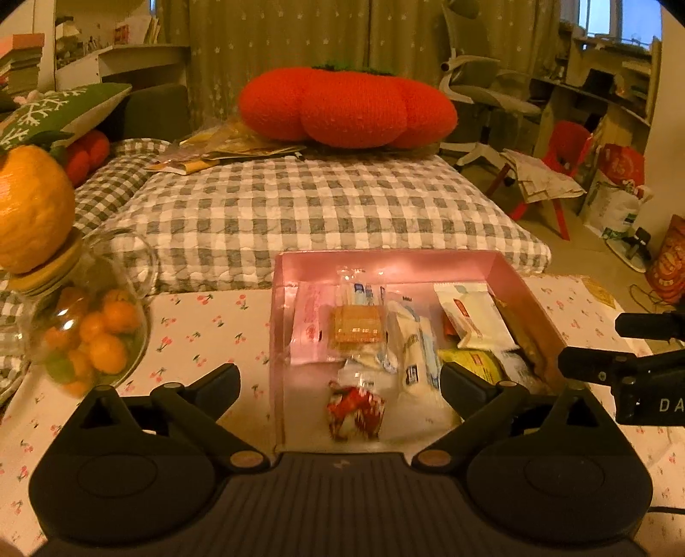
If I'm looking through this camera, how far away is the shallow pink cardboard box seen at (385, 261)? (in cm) ~33.4 cm
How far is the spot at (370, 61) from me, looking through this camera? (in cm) ~149.4 cm
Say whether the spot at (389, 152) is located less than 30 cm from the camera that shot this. no
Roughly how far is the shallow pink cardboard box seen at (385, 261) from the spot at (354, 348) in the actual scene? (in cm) ~12.3 cm
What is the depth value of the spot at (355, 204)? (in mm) ~355 mm
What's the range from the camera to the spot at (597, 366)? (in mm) ~121 mm
